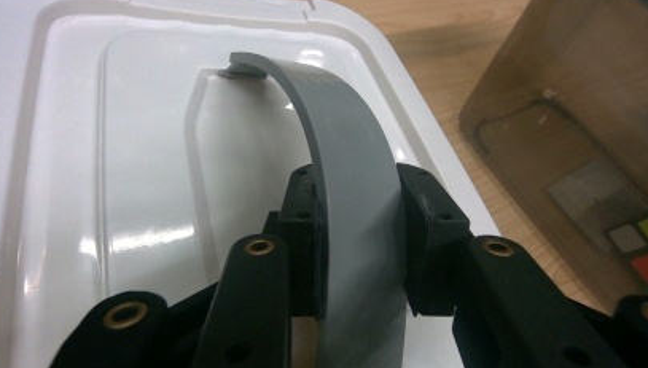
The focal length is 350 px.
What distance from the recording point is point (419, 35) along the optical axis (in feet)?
0.943

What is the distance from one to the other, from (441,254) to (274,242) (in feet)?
0.121

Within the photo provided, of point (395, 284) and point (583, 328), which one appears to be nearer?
point (583, 328)

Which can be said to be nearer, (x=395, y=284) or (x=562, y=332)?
(x=562, y=332)

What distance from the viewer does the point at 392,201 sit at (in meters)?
0.088

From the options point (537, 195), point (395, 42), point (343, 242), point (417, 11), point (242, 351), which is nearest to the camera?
point (242, 351)

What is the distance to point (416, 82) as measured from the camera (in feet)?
0.839

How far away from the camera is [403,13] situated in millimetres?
299

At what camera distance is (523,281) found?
6.2cm

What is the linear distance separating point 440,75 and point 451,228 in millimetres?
222

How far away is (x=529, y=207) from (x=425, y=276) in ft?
0.586

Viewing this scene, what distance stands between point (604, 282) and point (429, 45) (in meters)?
0.206

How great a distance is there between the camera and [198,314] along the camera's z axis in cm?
6.8

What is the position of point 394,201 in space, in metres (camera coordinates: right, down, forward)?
(0.018, 0.004, 0.088)

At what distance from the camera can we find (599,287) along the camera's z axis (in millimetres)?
198

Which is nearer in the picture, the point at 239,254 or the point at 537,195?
the point at 239,254

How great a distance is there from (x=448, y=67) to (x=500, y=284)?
0.249 metres

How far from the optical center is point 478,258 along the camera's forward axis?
69 mm

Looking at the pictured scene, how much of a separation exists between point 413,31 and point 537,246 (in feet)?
0.635

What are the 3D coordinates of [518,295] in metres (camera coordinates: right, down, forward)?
(0.033, 0.019, 0.059)

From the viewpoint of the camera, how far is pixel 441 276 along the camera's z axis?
7.7cm

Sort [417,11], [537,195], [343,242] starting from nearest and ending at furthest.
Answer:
1. [343,242]
2. [537,195]
3. [417,11]

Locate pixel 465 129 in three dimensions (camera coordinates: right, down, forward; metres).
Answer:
(0.100, -0.038, 0.242)
